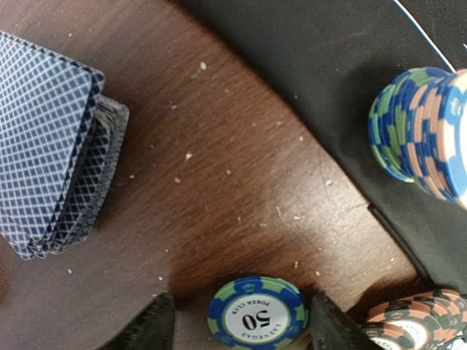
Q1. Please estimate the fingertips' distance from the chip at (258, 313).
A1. 0.8 cm.

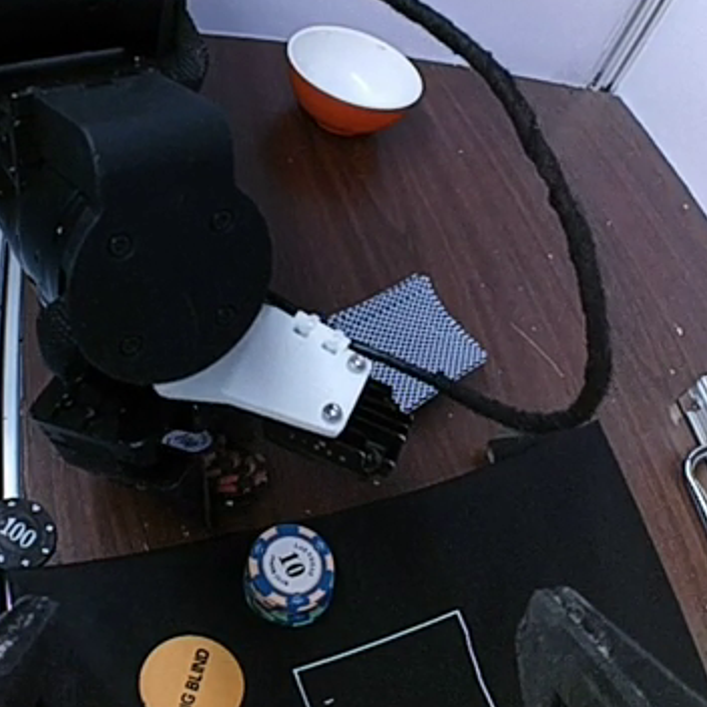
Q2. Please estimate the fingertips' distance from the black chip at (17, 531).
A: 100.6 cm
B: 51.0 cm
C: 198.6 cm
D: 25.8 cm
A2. D

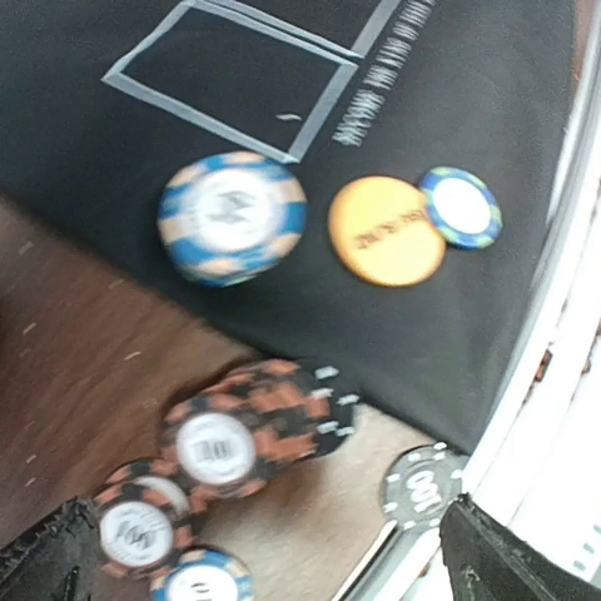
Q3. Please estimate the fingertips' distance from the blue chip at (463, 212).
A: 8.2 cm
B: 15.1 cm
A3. B

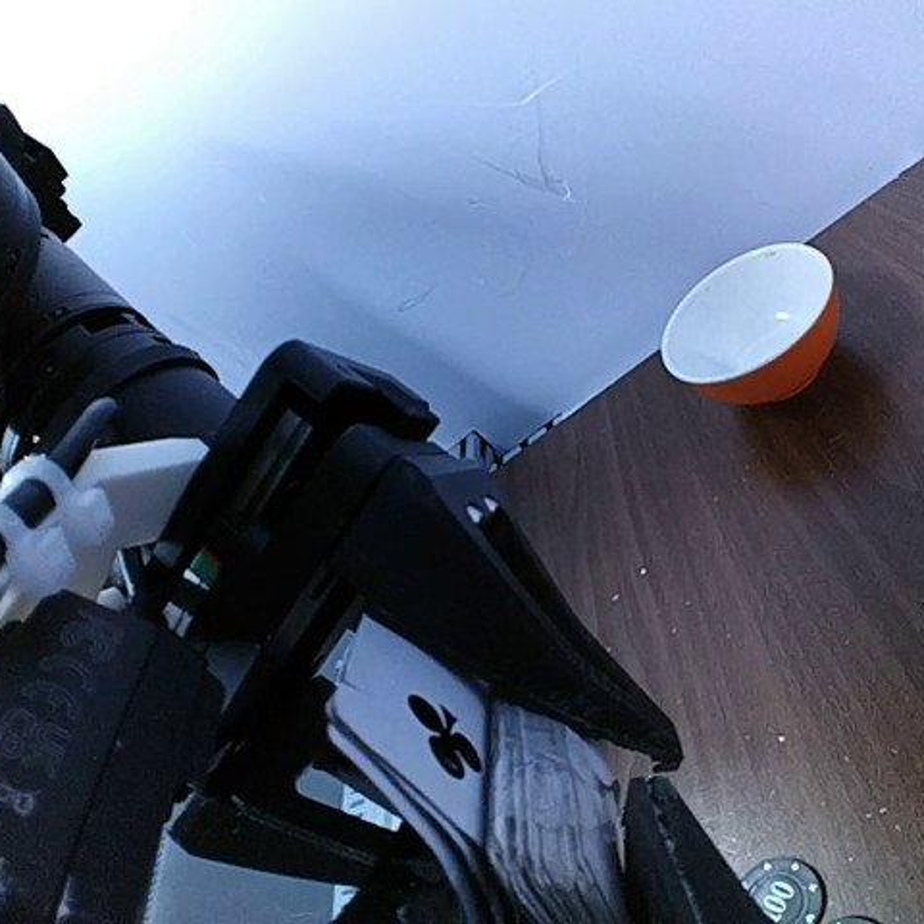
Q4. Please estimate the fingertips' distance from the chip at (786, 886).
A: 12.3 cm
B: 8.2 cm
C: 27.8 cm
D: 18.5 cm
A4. D

